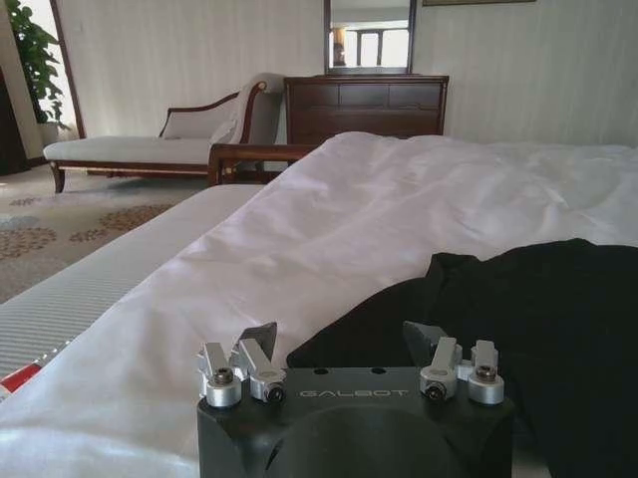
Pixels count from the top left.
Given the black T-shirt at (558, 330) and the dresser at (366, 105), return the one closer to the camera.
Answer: black T-shirt
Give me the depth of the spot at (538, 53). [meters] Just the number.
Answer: 2.95
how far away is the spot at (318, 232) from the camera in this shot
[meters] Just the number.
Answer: 0.47
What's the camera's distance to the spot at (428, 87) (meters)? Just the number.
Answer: 2.73
